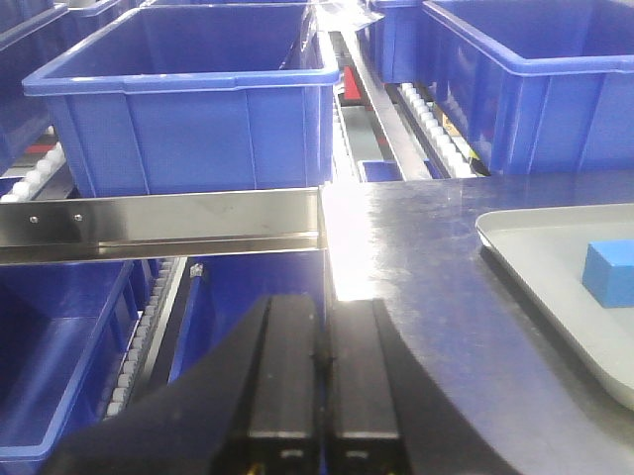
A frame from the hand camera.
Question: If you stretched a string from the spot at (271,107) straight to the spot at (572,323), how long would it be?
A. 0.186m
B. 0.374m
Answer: B. 0.374m

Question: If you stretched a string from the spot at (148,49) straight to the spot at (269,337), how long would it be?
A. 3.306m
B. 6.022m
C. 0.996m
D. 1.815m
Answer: C. 0.996m

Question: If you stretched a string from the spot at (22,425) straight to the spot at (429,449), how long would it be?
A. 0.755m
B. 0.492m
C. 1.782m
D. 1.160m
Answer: D. 1.160m

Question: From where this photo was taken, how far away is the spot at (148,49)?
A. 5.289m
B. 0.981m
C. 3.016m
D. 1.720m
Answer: B. 0.981m

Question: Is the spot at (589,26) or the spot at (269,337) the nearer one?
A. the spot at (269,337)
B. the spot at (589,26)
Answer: A. the spot at (269,337)

